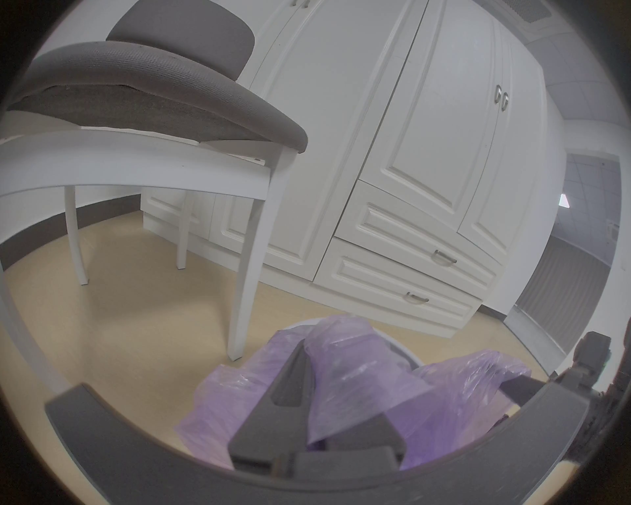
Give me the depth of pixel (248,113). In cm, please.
Pixel (248,113) sits about 10.7 centimeters away.
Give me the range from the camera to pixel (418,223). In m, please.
It's about 0.482 meters away.
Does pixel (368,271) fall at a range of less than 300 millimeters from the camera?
nope
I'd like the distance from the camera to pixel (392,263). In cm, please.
It's 54.0 centimeters away.
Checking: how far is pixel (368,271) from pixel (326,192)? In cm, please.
Close to 29.0 centimeters.
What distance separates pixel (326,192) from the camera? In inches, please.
It's 18.6 inches away.
